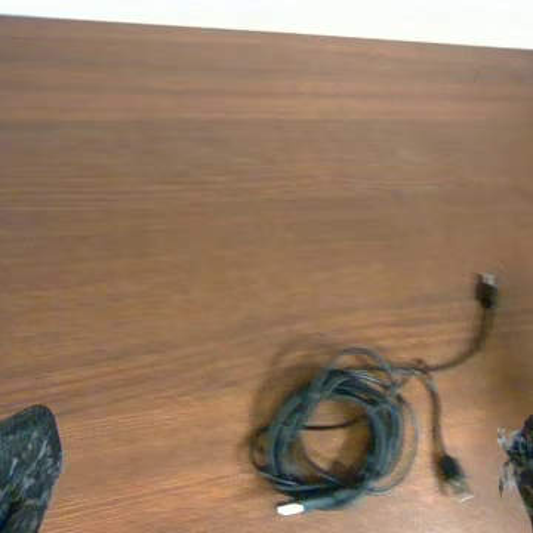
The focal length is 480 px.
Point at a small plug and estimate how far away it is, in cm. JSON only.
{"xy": [449, 467], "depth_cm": 37.4}
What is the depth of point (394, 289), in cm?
44.6
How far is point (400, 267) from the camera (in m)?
0.46
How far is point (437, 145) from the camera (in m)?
0.56
